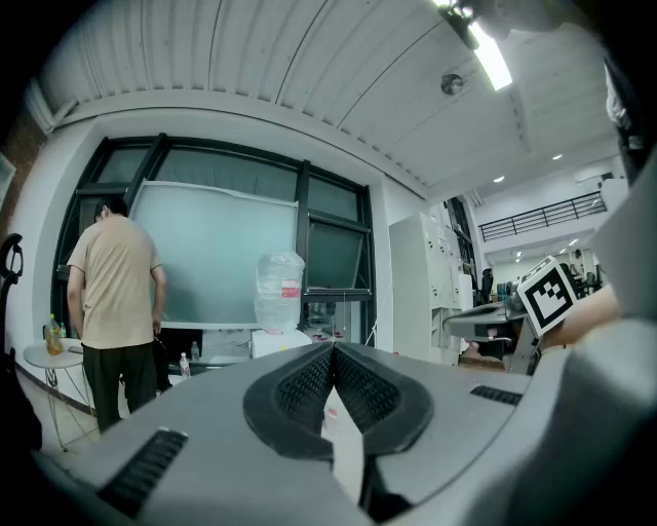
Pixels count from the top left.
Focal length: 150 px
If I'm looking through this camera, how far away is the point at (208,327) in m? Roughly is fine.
1.0
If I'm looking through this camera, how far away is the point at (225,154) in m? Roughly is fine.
1.3
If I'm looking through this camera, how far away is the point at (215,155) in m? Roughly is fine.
1.2
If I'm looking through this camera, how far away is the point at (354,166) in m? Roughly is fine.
1.7
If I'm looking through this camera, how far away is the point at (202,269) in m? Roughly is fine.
1.1
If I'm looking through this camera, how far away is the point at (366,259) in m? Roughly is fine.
1.9
